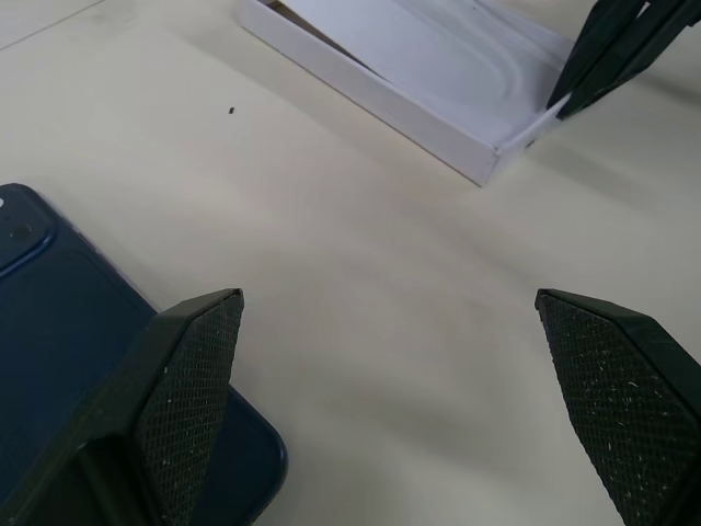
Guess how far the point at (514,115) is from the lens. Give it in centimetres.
Looks like 20.2 cm.

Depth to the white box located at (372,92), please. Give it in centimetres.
Its depth is about 19.7 cm.

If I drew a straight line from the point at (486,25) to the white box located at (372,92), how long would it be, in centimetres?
roughly 9.0 cm

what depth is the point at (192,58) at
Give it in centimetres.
I'd say 22.1 cm.

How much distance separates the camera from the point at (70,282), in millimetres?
About 146 mm from the camera.

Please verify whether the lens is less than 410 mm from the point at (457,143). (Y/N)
Y

